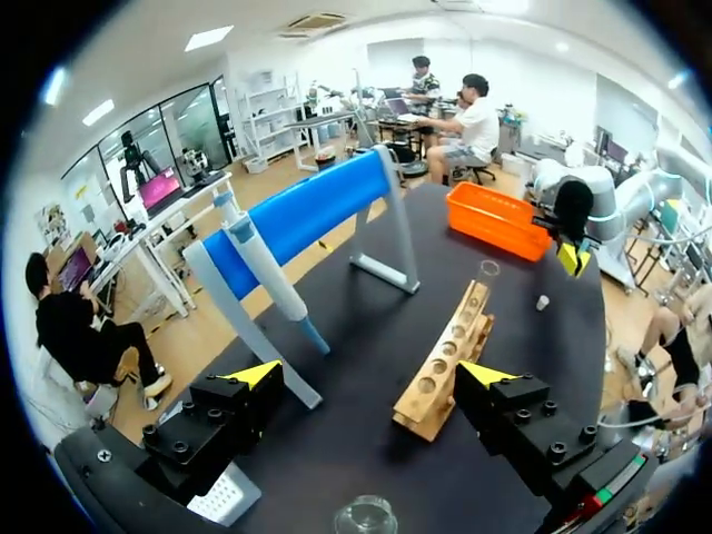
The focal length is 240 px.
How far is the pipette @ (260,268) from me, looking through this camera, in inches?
7.6 inches
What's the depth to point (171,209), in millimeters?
1095 millimeters
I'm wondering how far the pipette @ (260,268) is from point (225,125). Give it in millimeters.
5853 millimeters
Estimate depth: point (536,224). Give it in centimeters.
29.2 centimeters
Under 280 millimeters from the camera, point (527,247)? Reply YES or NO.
NO
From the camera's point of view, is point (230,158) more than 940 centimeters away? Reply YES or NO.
NO
